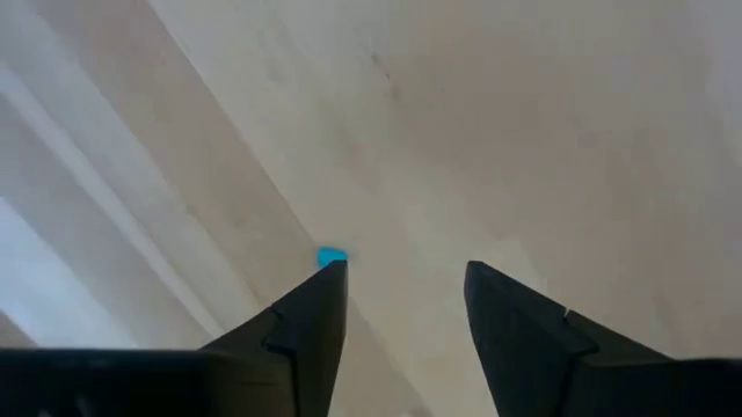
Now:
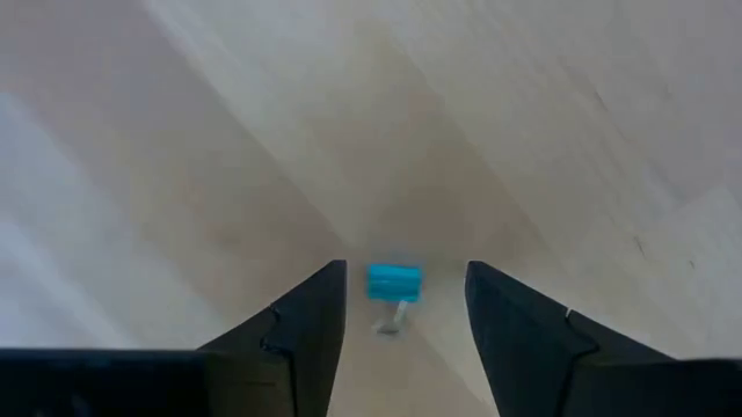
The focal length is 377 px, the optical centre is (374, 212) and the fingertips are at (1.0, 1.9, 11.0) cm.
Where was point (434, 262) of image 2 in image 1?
[360, 251]
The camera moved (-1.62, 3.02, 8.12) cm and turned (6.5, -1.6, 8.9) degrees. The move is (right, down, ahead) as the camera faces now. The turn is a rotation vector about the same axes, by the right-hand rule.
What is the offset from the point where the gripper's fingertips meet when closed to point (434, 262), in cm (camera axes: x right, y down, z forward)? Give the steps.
Match in image 1: (360, 251)
Lens distortion: small
With the camera's turn undone = (360, 251) rotated by (-6.5, 1.6, -8.9) degrees = (380, 296)
Disparity in x = 380 - 434 = -54 px
Pixels from centre = 380 - 374 = 6 px
Depth = (focal length * move right - pixels from centre * move ahead) / disparity = (377 * (-1.62) - 6 * 8.12) / (-54) = (-610.74 - 48.72) / (-54) = -659.46 / (-54) = 12.2 cm
Right of the camera = (x - centre x) * depth / focal length = (434 - 374) * 12.2 / 377 = 1.9 cm
Down from the camera = (y - centre y) * depth / focal length = (262 - 212) * 12.2 / 377 = 1.6 cm
From the fingertips = (right, down, depth) - fingertips = (1.9, 1.6, 12.2) - (1.0, 1.9, 11.0) = (0.9, -0.3, 1.2) cm
Between the fingers? maybe
